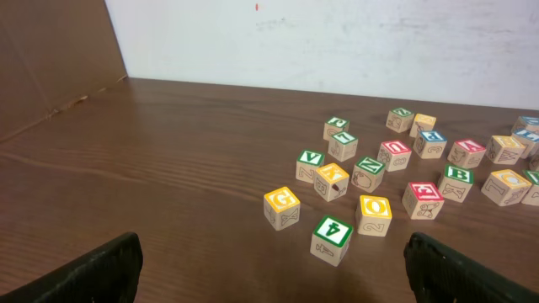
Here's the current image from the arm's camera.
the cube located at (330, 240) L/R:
right
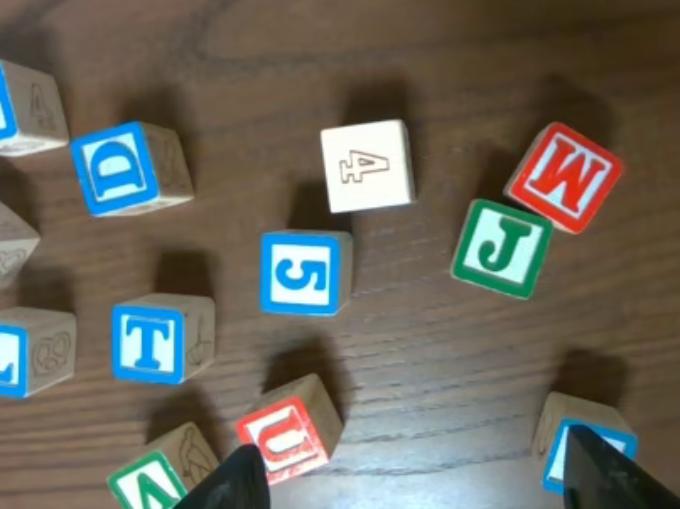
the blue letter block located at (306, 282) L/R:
left
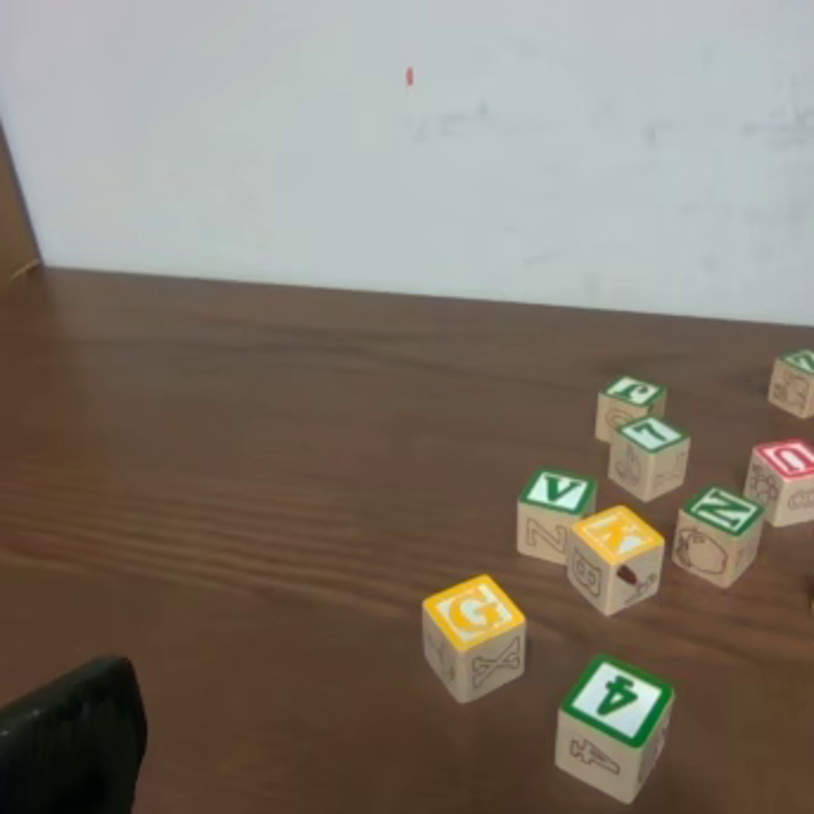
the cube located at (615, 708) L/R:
right
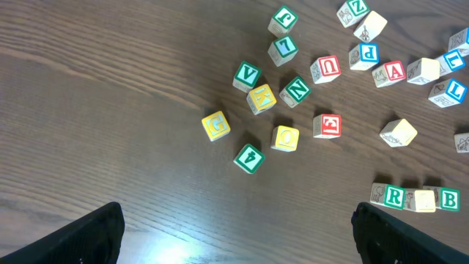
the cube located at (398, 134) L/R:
right
